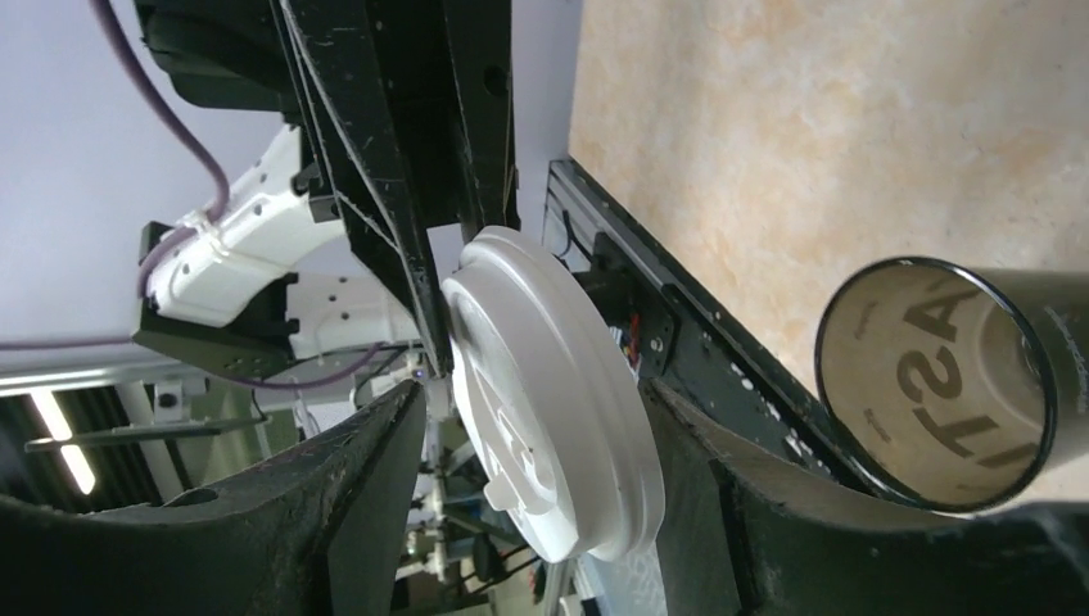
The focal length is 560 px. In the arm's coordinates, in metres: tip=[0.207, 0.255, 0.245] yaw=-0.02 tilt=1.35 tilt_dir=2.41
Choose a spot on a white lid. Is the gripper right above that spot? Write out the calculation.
White lid: pixel (546, 394)
Spot straight below the gripper: (530, 388)
Offset right in the image ≈ 0.033 m
Offset up in the image ≈ 0.010 m
Image right, in the arm's axes = (cos(yaw), sin(yaw)) = (cos(-0.02), sin(-0.02)) = (1.000, -0.020)
Image up, in the arm's axes = (-sin(yaw), cos(yaw)) = (0.020, 1.000)
Move = offset right × image right + offset up × image up = 0.033 × (1.000, -0.020) + 0.010 × (0.020, 1.000) = (0.033, 0.009) m
New position = tip + move = (0.207, 0.255) + (0.033, 0.009) = (0.240, 0.264) m
Distance to move = √(0.033² + 0.009²) = 0.034 m
Lined up (within 0.02 m)? 0.034 ≥ 0.02, so no
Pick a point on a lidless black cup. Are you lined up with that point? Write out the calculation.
Lidless black cup: pixel (954, 343)
Spot straight below the gripper: (530, 388)
Offset right in the image ≈ -0.036 m (as if seen from straight overhead; perspective puts the point's pixel right of the landing spot)
Offset up in the image ≈ -0.009 m (as if seen from straight overhead; perspective puts the point's pixel above the landing spot)
Image right, in the arm's axes = (cos(yaw), sin(yaw)) = (cos(-0.02), sin(-0.02)) = (1.000, -0.020)
Image up, in the arm's axes = (-sin(yaw), cos(yaw)) = (0.020, 1.000)
Move = offset right × image right + offset up × image up = -0.036 × (1.000, -0.020) + (-0.009) × (0.020, 1.000) = (-0.036, -0.008) m
New position = tip + move = (0.207, 0.255) + (-0.036, -0.008) = (0.171, 0.247) m
Distance to move = √((-0.036)² + (-0.008)²) = 0.037 m
Lined up (within 0.02 m)? 0.037 ≥ 0.02, so no
